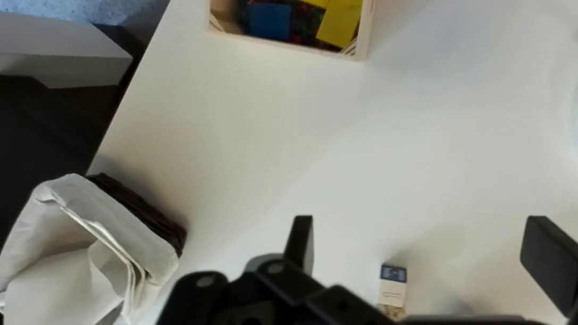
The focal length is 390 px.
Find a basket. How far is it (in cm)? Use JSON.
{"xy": [141, 208], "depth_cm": 42.4}
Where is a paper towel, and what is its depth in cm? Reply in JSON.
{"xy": [58, 302], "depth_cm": 40.7}
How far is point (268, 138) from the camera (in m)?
0.408
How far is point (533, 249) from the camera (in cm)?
15.2
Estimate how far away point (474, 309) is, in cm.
43.9
